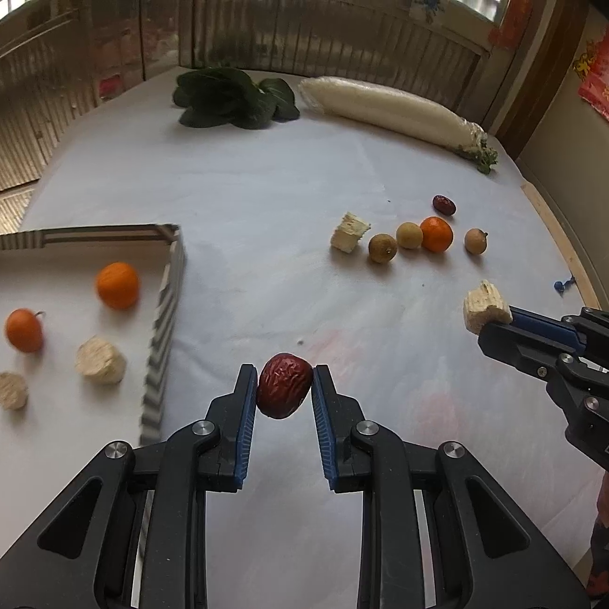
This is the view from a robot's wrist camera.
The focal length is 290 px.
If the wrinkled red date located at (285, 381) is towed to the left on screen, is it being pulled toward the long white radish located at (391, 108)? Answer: no
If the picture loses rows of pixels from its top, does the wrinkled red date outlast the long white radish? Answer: yes
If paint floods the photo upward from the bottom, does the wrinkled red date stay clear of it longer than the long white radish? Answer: no
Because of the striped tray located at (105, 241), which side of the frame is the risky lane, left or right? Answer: left
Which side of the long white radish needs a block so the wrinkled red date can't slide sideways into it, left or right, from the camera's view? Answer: left
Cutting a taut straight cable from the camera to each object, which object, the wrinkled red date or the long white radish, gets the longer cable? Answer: the long white radish
